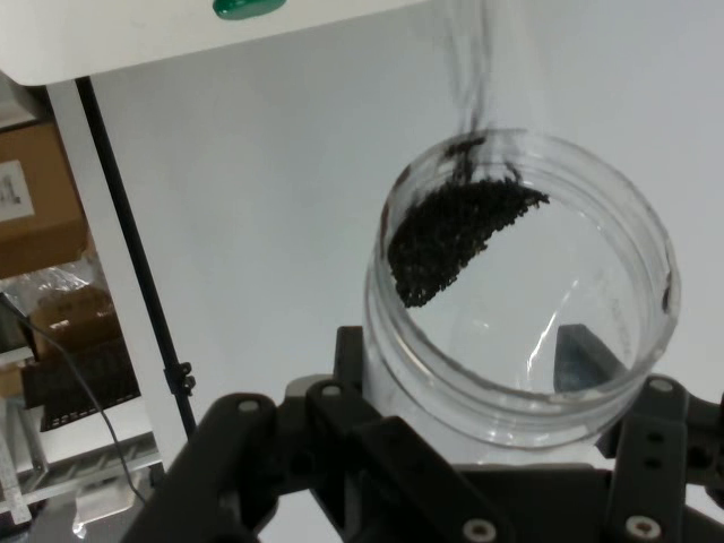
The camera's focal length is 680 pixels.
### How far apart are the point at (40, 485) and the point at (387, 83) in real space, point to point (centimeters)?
~308.3 centimetres

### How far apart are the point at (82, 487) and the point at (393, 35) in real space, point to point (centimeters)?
~302.1 centimetres

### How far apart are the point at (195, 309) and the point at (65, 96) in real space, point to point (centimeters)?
~36.5 centimetres

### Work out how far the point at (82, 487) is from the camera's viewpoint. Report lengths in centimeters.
~331.0 centimetres

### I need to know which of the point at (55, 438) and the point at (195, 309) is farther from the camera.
the point at (55, 438)

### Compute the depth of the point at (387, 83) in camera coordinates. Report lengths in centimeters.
~102.3 centimetres

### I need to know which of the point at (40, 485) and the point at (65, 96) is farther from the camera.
the point at (40, 485)

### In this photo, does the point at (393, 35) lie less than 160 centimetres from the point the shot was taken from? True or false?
true

